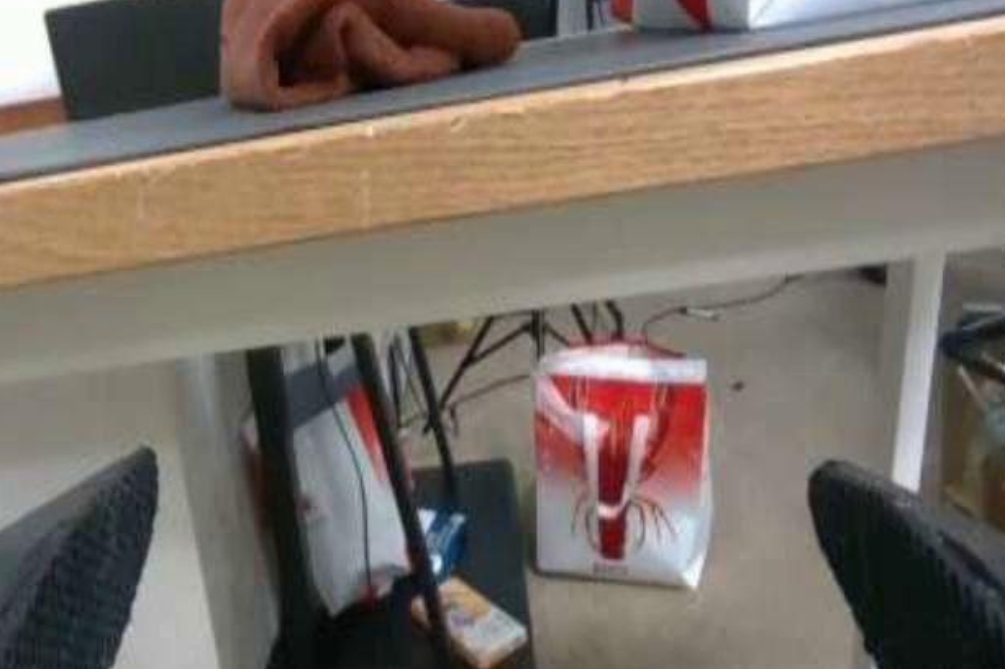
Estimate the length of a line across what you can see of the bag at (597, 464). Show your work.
Real size ~ 28.6 cm
Endpoints: (536, 464), (707, 464)
Apparent size = 707 - 536 = 171 px
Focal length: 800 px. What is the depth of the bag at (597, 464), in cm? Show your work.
Depth = focal length * real size / apparent size = 800 * 28.6 / 171 = 133.8 cm
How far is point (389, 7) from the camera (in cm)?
35.6
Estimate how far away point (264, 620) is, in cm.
120.2
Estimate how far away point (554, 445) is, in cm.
139.0
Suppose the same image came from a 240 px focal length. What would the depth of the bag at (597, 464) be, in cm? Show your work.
Depth = focal length * real size / apparent size = 240 * 28.6 / 171 = 40.1 cm
